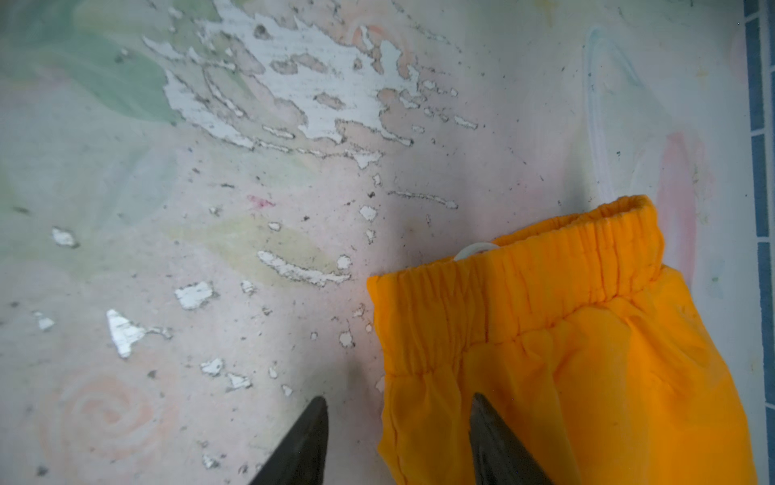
In the left-right direction, how far is the orange cloth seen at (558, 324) from the fingers?
=> 9.0 centimetres right, more or less.
sideways offset the gathered waistband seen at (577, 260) vs gripper
=> 10.1 centimetres right to line up with the gathered waistband.
Along the direction of approach, how far does the gathered waistband lie ahead of the tips?
=> 6.6 centimetres ahead.
how far is the gathered waistband off the gripper line vertically in the hand cam
=> 1.7 centimetres up in the wrist view.
How far ahead of the fingertips, in the direction they point, is the orange cloth?
=> It's 5.1 centimetres.
